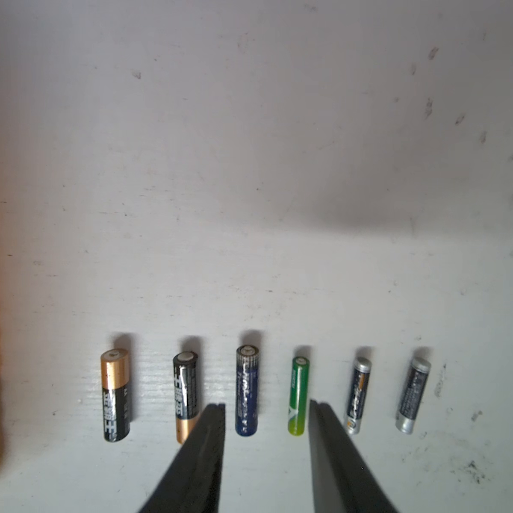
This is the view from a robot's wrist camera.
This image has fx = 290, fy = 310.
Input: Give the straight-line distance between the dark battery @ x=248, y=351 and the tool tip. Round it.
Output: 7 cm.
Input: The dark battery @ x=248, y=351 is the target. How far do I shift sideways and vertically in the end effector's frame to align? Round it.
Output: 1 cm to the left and 3 cm down.
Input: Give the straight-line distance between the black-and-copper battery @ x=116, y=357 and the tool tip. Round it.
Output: 10 cm.
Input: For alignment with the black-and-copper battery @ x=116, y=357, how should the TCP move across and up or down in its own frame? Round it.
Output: 8 cm to the left and 3 cm down.
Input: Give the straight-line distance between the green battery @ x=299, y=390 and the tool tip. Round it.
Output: 8 cm.
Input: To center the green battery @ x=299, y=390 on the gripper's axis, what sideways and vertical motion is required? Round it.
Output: 2 cm to the right and 5 cm down.
